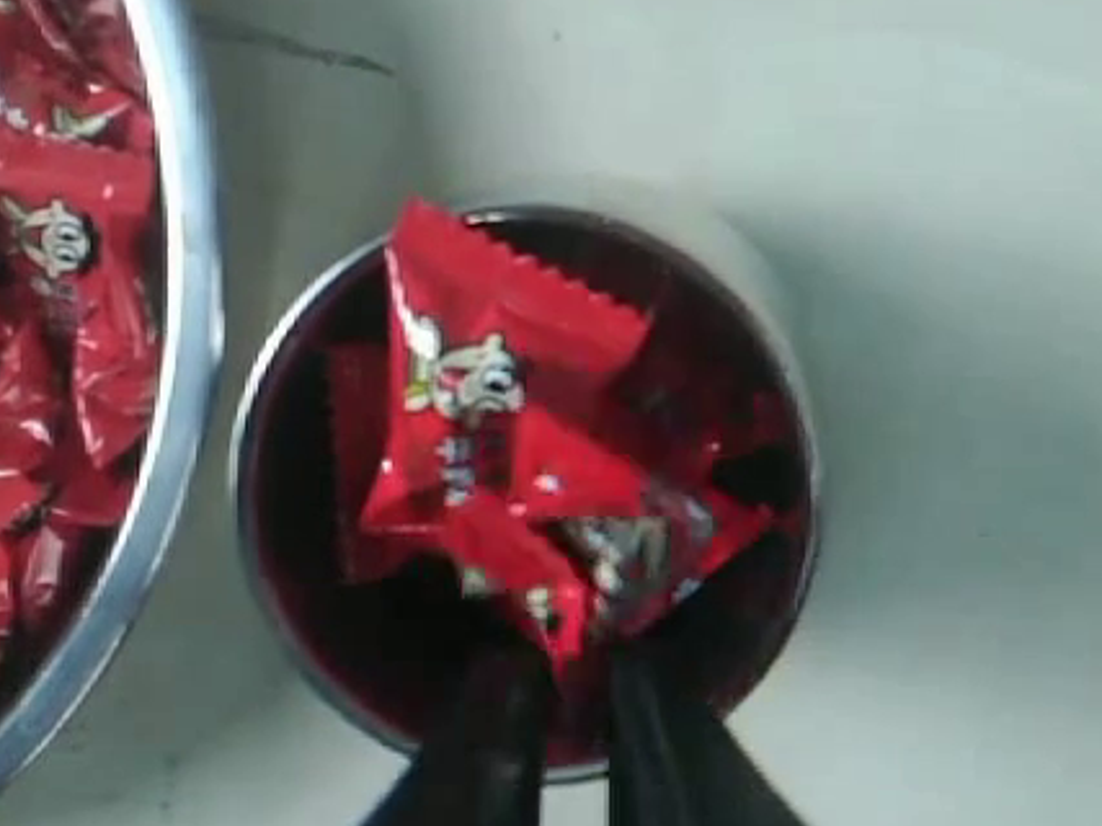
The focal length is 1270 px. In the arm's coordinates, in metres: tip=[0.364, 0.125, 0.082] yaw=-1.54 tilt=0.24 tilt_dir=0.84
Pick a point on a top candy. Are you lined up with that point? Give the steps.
Top candy: pixel (483, 442)
Spot straight below the gripper: (671, 480)
Error right in the image ~ -0.012 m
Error up in the image ~ 0.025 m
Image right, in the arm's axes = (cos(yaw), sin(yaw)) = (cos(-1.54), sin(-1.54)) = (0.031, -1.000)
Image up, in the arm's axes = (-sin(yaw), cos(yaw)) = (1.000, 0.031)
Move = error right * image right + error up * image up = -0.012 * (0.031, -1.000) + 0.025 * (1.000, 0.031) = (0.025, 0.013) m
New position = tip + move = (0.364, 0.125) + (0.025, 0.013) = (0.389, 0.138) m
Distance to move = sqrt(0.025**2 + 0.013**2) = 0.028 m
Lined up (within 0.02 m)? 0.028 >= 0.02, so no
